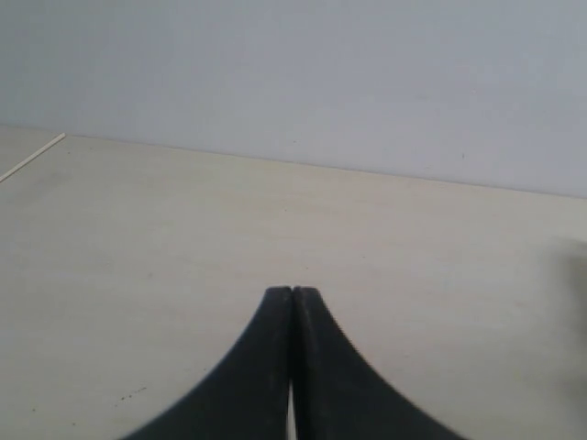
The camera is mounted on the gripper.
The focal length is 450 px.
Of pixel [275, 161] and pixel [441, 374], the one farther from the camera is pixel [275, 161].
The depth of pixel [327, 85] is 64.6 cm.
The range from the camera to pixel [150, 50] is 64.0 cm.
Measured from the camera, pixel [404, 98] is 64.6 cm away.
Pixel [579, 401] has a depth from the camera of 36.1 cm.
